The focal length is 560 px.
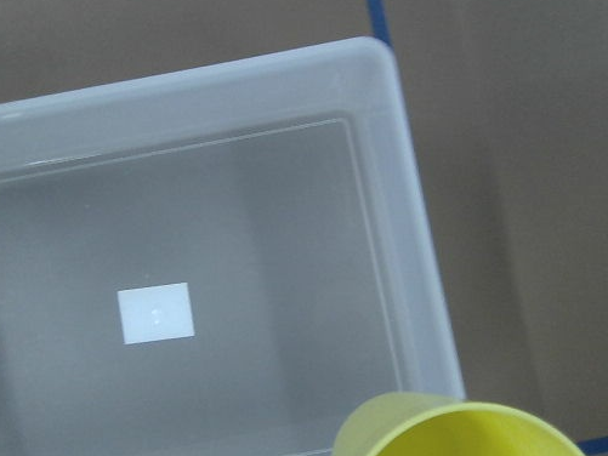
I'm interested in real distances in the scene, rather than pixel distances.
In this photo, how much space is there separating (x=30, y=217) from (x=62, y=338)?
8.0 centimetres

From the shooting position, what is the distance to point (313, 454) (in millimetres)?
356

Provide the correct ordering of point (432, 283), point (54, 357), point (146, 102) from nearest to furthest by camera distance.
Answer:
point (432, 283) < point (146, 102) < point (54, 357)

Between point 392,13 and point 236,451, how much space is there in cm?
29.8

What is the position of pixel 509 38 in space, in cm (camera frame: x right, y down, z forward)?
(13.2, -12.2, 36.7)

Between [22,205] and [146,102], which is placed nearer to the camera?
[146,102]

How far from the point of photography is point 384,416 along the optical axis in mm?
229

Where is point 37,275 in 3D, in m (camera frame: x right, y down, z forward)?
(-0.170, 0.031, 0.357)

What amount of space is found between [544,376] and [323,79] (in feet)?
0.767

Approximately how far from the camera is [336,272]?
0.361 metres

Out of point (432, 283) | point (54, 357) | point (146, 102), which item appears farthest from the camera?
point (54, 357)

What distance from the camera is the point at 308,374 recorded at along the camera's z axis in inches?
14.15

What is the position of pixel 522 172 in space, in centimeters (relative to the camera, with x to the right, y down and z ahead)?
(14.1, -3.6, 36.6)

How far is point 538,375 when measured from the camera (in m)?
0.363

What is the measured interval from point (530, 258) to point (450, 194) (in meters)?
0.066

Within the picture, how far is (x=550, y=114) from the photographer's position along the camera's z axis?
36.6 cm

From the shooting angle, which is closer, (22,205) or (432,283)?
(432,283)

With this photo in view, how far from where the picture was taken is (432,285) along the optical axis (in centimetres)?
27.7

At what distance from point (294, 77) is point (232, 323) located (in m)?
0.158

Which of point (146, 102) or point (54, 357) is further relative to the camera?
point (54, 357)

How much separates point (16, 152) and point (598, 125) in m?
0.369

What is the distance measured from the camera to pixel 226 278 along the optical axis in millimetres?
359

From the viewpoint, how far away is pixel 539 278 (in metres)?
0.365
